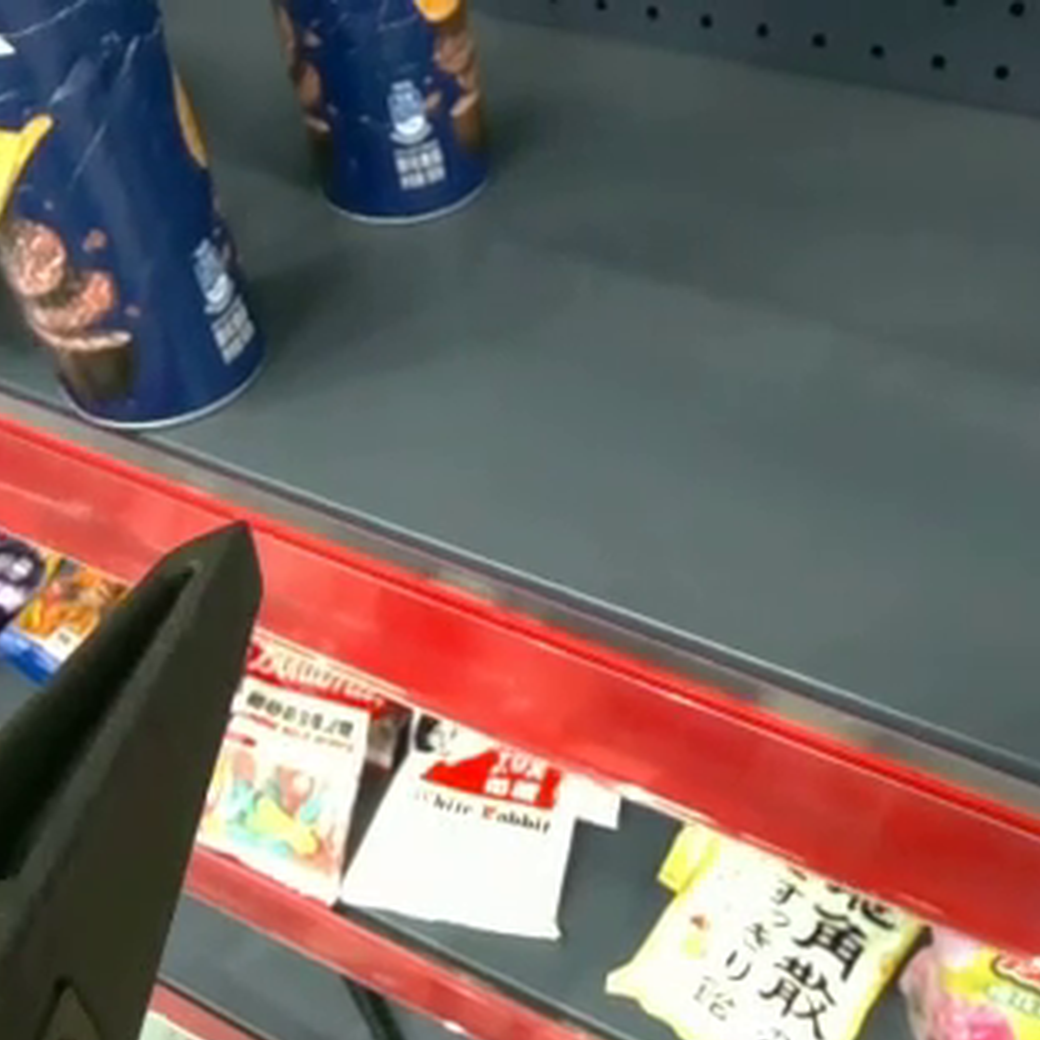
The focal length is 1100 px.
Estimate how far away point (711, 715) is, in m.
0.275
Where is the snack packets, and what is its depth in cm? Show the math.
Pixel: (795, 951)
Opposite edges: (665, 908), (862, 1026)
Apparent span = sqrt((862 - 665)**2 + (1026 - 908)**2) = 230 px
True span ~ 12.6 cm
Distance from the camera = focal length * true span / apparent span = 1100 * 12.6 / 230 = 60.3 cm
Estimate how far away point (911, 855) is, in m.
0.266
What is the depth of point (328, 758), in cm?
71.2
